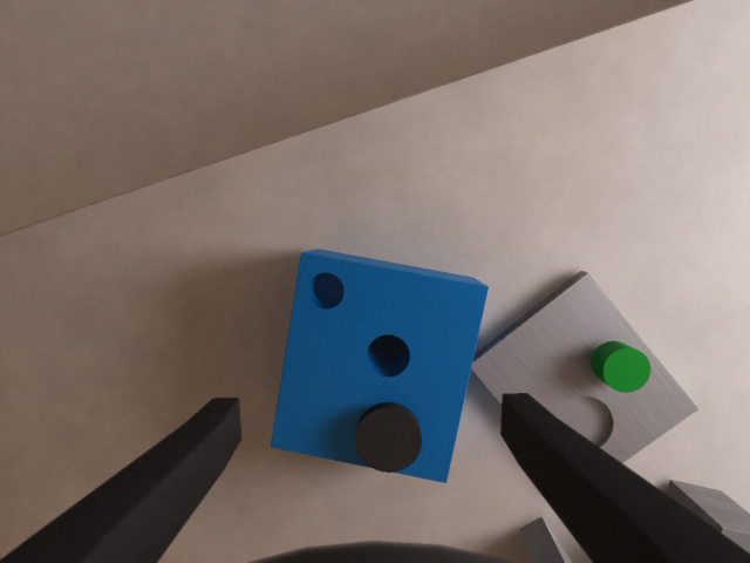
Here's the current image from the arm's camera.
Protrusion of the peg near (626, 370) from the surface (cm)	2
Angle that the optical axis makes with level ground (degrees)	83
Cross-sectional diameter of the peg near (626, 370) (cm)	3
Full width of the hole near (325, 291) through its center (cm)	2
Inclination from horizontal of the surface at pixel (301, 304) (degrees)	0
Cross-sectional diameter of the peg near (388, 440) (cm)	4
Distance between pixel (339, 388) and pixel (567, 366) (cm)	16
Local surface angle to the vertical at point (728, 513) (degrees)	0
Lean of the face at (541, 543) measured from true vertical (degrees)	0
